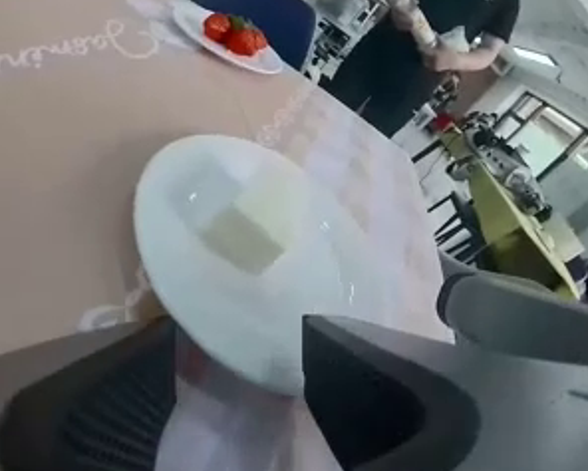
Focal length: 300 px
What's the distance from my viewpoint to the round white plate at (237, 249)?
Answer:
Approximately 14.1 cm
what is distance between the round white plate at (237, 249) and the surface at (314, 177)
Answer:
Approximately 11.6 cm
The surface at (485, 104) closer than the surface at (18, 289)? Return a boolean.
Answer:
False
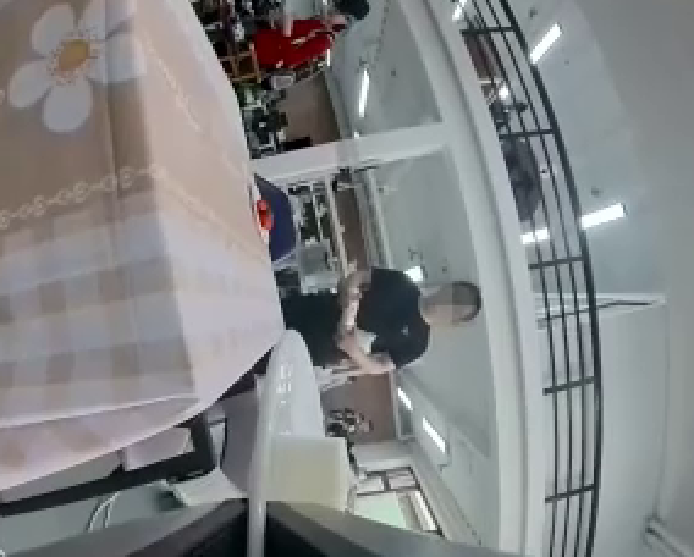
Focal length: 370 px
What's the distance from my viewpoint to the surface at (489, 494)?
Answer:
Approximately 357.0 cm
what is distance between the surface at (472, 340) and the surface at (375, 360)
Answer:
Approximately 220.0 cm
The surface at (414, 96) closer than the surface at (494, 186)? Return a boolean.
Answer:
False
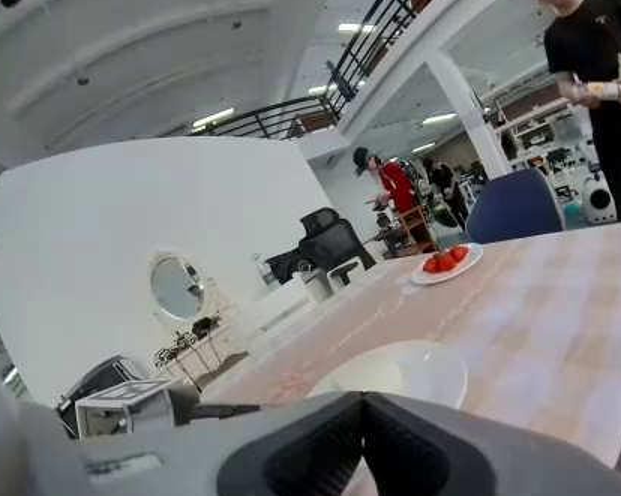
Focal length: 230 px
What's the distance from my viewpoint to the surface at (357, 125)?
Answer:
Approximately 365.7 cm
what is distance between the surface at (227, 120) and the surface at (237, 345)
Answer:
Approximately 373.4 cm
The surface at (222, 280) closer than the surface at (545, 239)? Return a boolean.
Answer:
False
